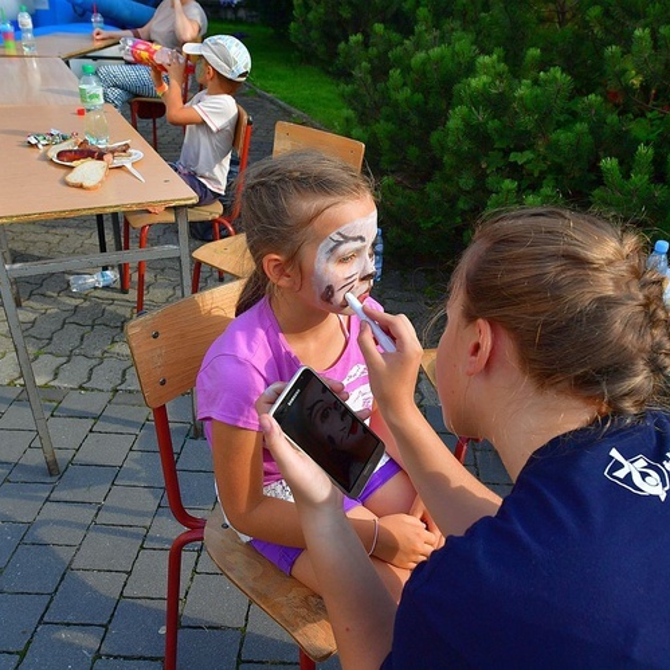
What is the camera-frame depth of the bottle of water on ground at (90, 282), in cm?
354.1
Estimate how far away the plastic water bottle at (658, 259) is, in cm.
230.9
